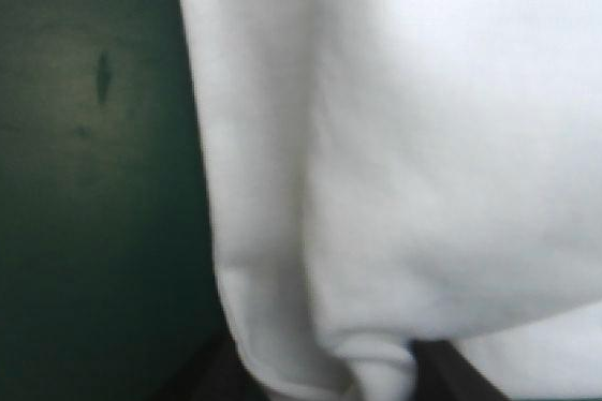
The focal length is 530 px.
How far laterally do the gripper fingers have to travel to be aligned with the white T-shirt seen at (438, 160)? right by 1.8 cm
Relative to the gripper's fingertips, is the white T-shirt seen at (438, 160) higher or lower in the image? higher
